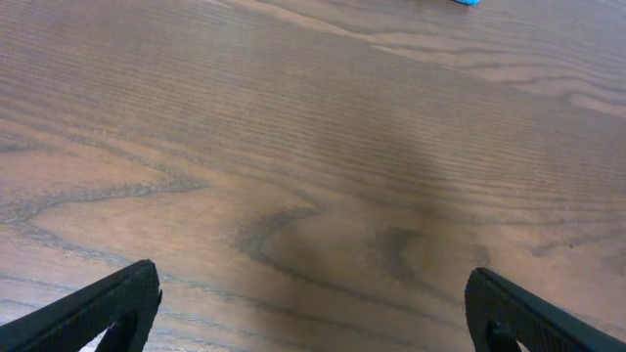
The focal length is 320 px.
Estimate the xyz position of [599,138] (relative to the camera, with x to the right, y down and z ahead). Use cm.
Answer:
(29.8, -3.7, 32.4)

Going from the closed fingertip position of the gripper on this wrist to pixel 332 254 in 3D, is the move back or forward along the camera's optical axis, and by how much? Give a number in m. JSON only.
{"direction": "forward", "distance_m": 0.124}

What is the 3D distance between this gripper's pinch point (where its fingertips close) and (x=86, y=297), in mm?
56

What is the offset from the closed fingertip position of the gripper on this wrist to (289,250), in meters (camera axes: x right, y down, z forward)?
(-0.014, 0.017, 0.120)

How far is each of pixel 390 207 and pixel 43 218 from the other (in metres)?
0.23

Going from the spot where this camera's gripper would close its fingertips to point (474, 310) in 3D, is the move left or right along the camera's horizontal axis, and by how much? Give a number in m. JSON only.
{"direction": "right", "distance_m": 0.047}

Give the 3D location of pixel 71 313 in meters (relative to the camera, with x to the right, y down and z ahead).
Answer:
(-0.047, 0.028, 0.062)

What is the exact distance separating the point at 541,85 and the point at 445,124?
0.482 ft

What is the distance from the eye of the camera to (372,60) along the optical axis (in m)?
0.31

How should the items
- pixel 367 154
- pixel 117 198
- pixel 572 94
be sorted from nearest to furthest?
pixel 117 198
pixel 367 154
pixel 572 94

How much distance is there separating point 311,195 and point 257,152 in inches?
2.05

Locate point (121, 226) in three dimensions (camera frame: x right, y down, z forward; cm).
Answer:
(-11.9, 3.3, 20.0)

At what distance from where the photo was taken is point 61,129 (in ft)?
0.71

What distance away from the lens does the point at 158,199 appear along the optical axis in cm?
21.1

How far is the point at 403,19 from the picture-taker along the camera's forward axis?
1.122 feet

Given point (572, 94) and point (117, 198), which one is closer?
point (117, 198)

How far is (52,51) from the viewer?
9.48 inches

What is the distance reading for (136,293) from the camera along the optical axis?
0.275ft

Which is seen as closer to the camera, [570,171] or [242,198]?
[242,198]

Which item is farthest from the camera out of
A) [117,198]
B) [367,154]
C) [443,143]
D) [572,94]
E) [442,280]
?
[572,94]

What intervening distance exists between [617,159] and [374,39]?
0.27 m

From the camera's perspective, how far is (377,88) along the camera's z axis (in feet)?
0.96

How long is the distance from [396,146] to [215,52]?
0.572 feet

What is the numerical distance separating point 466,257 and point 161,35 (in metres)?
0.30

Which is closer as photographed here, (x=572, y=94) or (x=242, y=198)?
(x=242, y=198)

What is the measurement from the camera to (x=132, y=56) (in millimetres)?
253

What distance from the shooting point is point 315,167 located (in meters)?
0.24
